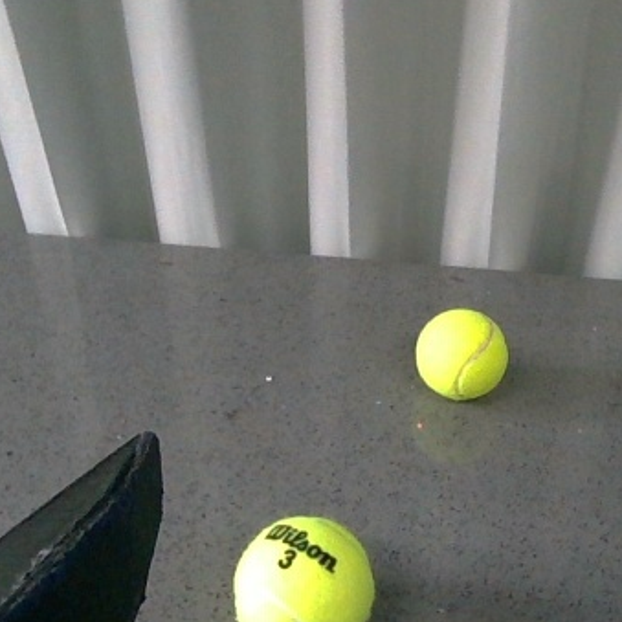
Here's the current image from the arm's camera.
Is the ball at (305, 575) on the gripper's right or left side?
It's left for the ball at (305, 575).
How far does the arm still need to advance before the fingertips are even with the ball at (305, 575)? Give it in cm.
15.1 cm ahead.
